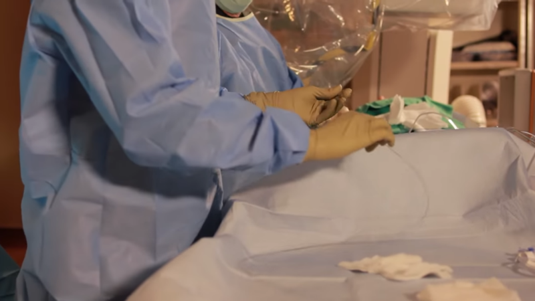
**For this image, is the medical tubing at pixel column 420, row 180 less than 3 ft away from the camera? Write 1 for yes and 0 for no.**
0

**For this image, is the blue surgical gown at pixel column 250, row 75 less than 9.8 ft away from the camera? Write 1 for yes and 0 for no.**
1

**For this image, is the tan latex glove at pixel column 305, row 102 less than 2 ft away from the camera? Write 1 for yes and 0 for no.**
0

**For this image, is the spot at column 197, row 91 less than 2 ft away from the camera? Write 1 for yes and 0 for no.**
0

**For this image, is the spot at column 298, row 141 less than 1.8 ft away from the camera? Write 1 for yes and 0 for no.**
0

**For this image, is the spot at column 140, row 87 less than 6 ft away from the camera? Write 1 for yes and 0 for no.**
1

